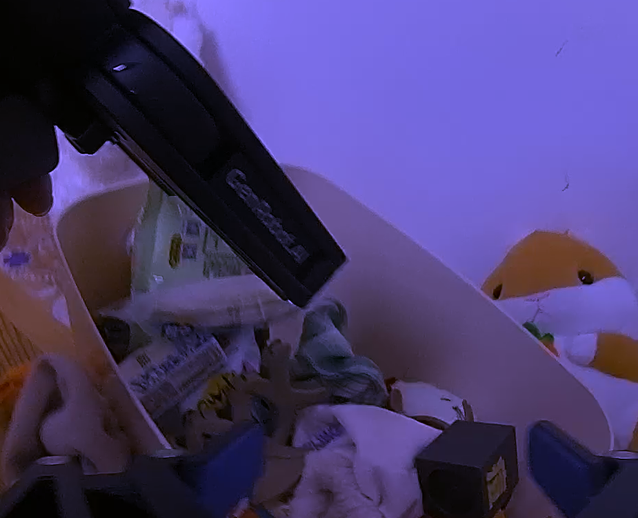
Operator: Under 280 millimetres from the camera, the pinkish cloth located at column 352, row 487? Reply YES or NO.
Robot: YES.
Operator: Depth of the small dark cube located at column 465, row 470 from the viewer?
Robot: 176 millimetres.
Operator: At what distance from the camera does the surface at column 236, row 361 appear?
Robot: 251 millimetres.
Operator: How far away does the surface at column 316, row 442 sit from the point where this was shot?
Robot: 208 millimetres.
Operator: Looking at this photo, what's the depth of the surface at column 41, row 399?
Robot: 206 millimetres.
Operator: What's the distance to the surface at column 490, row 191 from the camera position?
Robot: 352 millimetres.
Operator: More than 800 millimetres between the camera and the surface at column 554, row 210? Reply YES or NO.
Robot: NO.
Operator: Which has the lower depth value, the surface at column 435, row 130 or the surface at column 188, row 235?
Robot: The surface at column 188, row 235.
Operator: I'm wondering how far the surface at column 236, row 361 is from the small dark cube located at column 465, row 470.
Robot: 126 millimetres.
